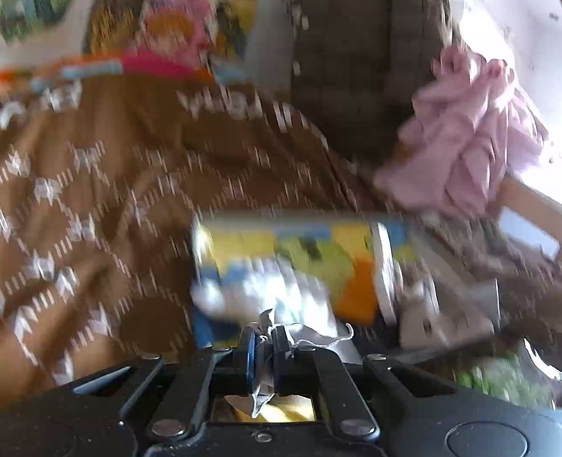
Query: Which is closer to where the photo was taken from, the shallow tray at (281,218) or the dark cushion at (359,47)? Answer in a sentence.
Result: In this photo, of the shallow tray at (281,218) and the dark cushion at (359,47), the one closer to the camera is the shallow tray.
